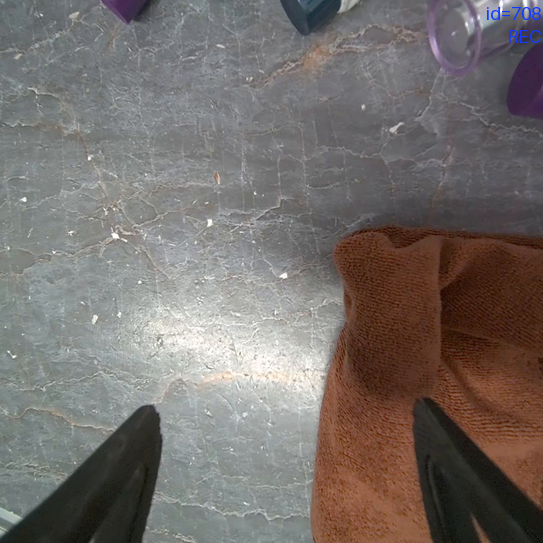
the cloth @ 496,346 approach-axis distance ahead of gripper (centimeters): 4.5
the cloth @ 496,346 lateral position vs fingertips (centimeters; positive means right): 9.2
